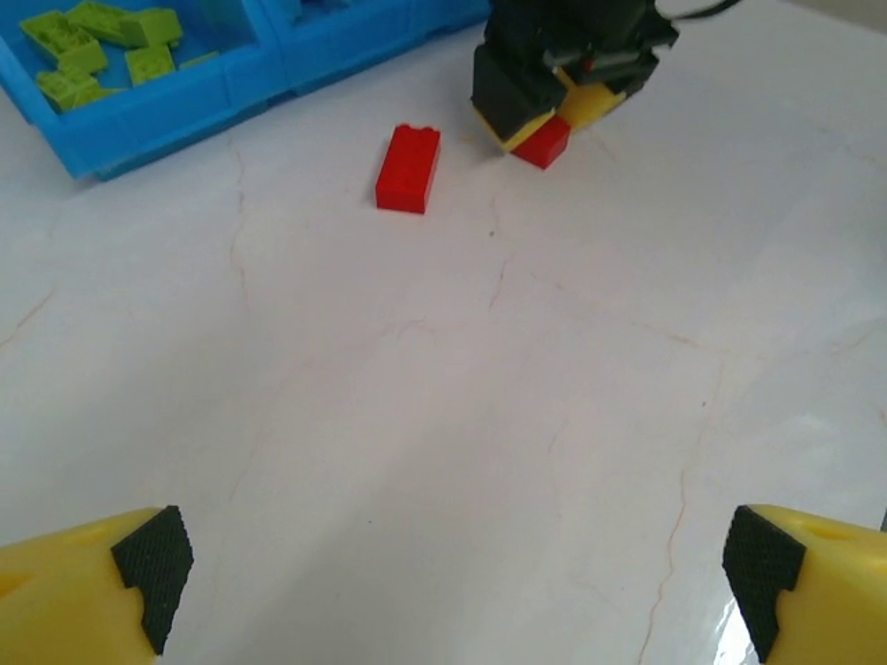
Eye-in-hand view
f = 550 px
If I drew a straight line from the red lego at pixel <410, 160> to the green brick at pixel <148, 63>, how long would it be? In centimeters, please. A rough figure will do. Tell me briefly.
Close to 23 cm.
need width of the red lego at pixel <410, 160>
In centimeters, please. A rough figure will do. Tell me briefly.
I'd estimate 3 cm.
